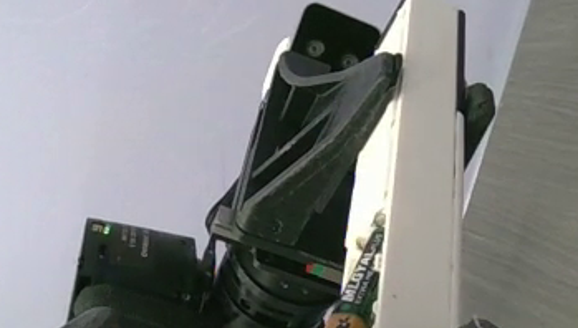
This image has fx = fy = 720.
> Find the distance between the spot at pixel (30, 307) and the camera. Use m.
approx. 0.670 m
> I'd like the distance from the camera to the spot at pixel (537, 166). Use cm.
approx. 59.6 cm
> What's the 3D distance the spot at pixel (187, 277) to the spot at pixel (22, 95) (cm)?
approx. 37.8 cm
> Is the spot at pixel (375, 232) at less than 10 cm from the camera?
no
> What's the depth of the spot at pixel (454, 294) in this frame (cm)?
approx. 16.6 cm
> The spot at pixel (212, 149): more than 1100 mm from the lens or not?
no
